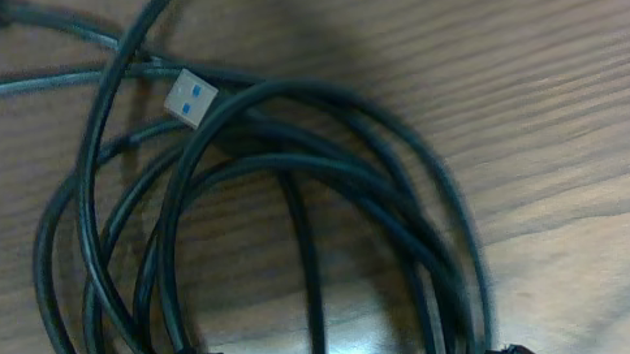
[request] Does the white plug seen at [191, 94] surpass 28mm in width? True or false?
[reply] false
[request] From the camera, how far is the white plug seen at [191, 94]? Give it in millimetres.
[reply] 124mm
